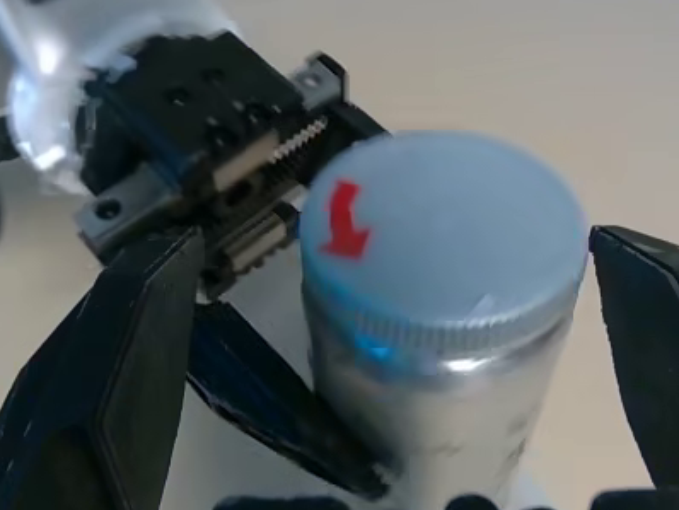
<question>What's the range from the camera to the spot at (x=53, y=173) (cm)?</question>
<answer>About 18.5 cm from the camera.</answer>
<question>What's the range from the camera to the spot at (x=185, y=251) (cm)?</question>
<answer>About 11.6 cm from the camera.</answer>
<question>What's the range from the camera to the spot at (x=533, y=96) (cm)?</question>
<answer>About 44.9 cm from the camera.</answer>
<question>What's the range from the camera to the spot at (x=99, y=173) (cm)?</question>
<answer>About 17.0 cm from the camera.</answer>
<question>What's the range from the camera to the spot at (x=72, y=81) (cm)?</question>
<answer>About 17.0 cm from the camera.</answer>
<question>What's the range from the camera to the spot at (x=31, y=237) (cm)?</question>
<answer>About 37.1 cm from the camera.</answer>
